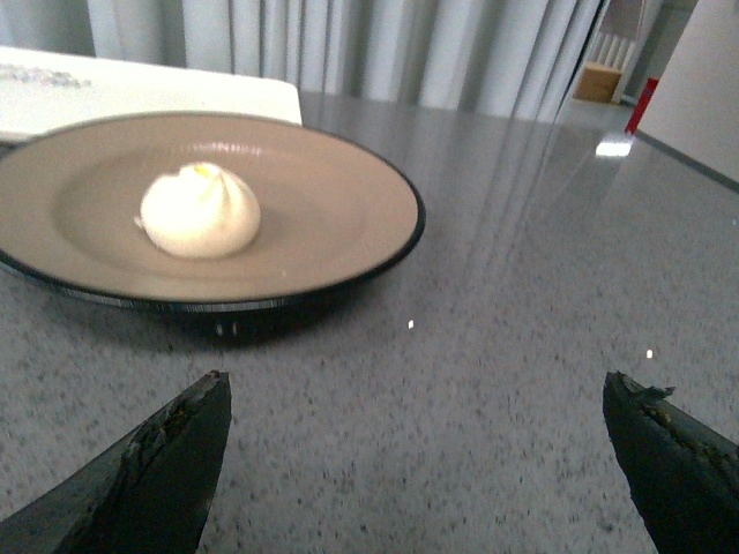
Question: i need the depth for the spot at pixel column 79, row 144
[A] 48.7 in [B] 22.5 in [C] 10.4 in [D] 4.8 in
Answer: [C] 10.4 in

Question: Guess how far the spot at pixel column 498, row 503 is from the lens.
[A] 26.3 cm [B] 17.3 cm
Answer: [B] 17.3 cm

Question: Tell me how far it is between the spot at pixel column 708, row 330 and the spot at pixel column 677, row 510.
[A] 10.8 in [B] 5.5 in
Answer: [A] 10.8 in

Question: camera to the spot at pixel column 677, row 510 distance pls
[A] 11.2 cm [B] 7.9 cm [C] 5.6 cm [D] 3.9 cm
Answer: [B] 7.9 cm

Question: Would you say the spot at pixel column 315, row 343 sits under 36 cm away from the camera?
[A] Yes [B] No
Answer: [A] Yes

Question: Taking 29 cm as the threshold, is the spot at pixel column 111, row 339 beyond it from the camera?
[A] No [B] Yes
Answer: [A] No

